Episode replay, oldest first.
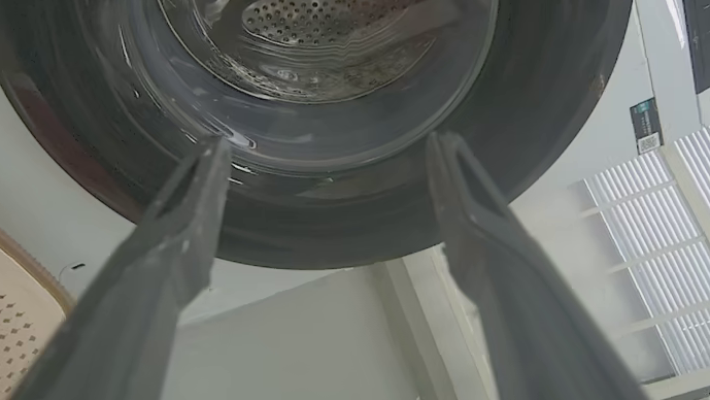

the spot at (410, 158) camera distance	48.0 centimeters
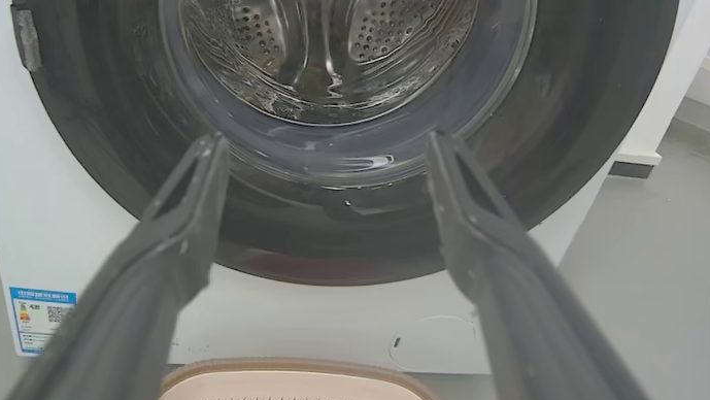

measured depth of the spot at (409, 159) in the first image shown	48.1 centimeters
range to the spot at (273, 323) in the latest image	61.8 centimeters
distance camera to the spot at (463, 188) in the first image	8.7 centimeters
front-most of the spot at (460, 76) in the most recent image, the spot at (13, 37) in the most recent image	the spot at (13, 37) in the most recent image
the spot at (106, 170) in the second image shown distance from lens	42.7 centimeters
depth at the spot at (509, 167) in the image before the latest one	46.3 centimeters
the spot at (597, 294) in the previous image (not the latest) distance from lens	188.6 centimeters
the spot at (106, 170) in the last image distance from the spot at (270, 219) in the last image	14.8 centimeters
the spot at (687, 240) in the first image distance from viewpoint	180.5 centimeters
